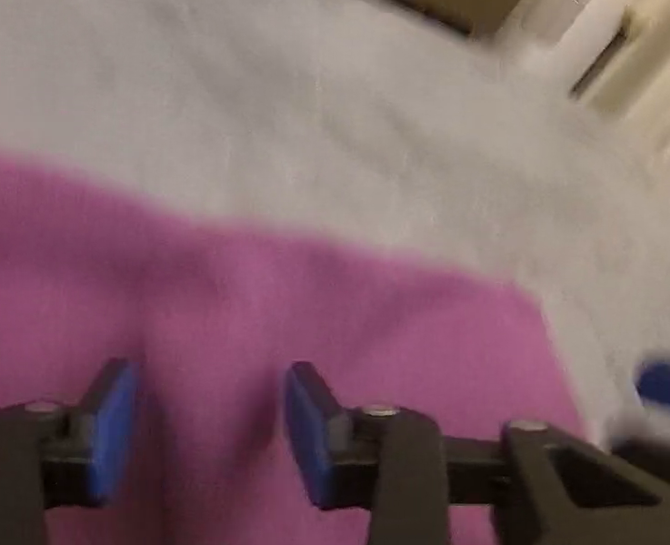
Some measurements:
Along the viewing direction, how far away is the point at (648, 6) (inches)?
70.8 in
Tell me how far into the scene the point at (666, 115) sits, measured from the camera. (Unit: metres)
1.855 m
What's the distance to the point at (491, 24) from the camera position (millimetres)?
1772 mm
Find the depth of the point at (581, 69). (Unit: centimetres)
193.3 cm
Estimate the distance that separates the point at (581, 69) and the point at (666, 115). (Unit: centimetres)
30.6 cm
